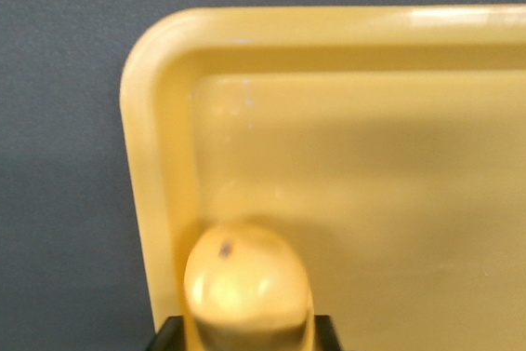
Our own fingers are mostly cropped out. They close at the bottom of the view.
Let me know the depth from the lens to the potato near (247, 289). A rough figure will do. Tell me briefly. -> Around 139 millimeters.
